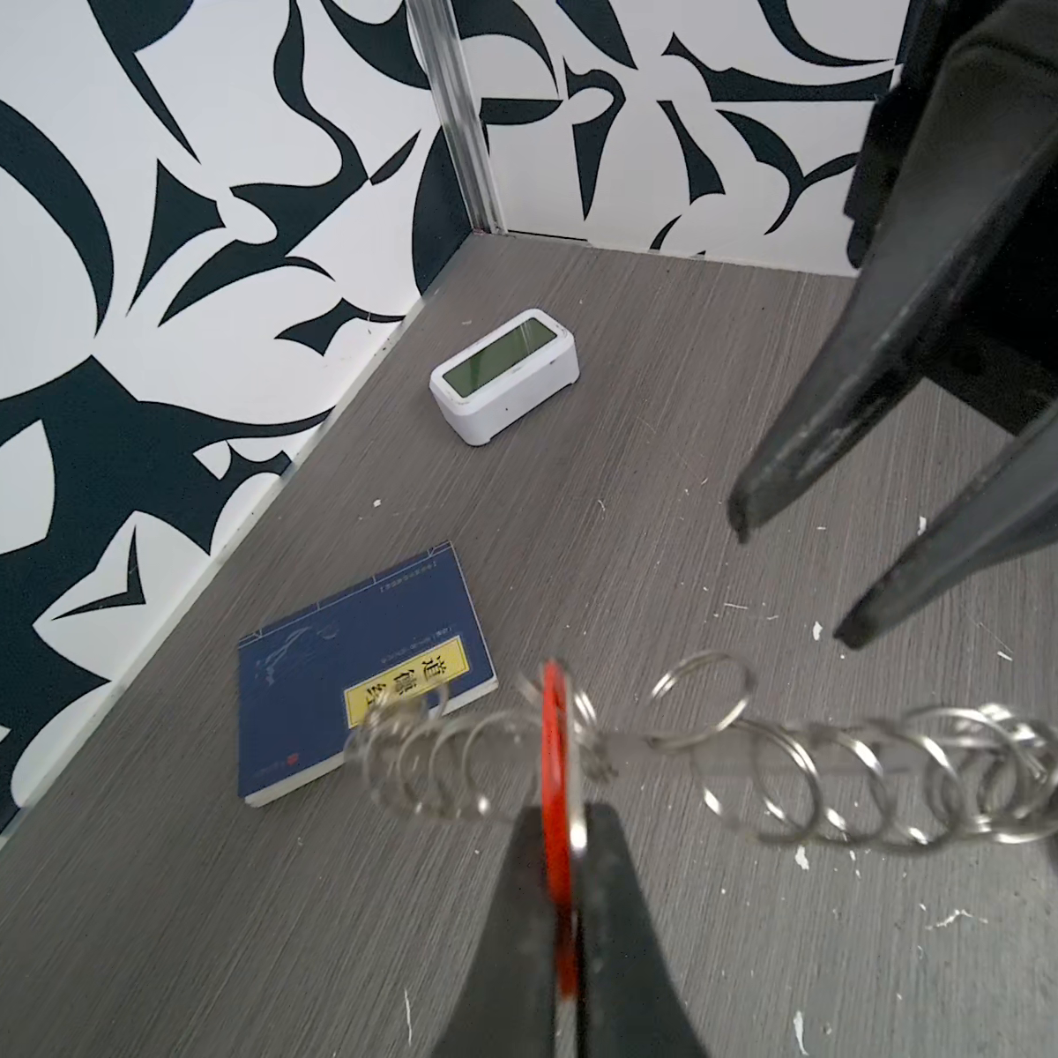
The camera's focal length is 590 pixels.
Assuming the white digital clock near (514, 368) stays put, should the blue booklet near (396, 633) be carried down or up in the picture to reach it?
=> up
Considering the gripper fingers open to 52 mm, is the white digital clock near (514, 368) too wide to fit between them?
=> yes
